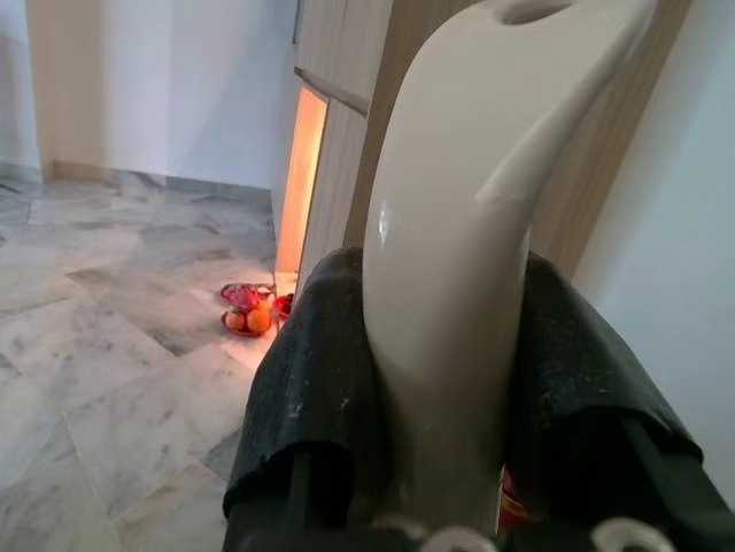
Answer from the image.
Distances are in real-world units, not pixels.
The direct distance between point (459, 420) and point (57, 485) works out to 103.5 centimetres.
Out of point (57, 485) and point (399, 450), closest to the camera is point (399, 450).
The distance from the camera to point (412, 497) is 6.5 centimetres.
The Euclidean distance from point (123, 522) to point (412, 497) measures 94.8 centimetres.
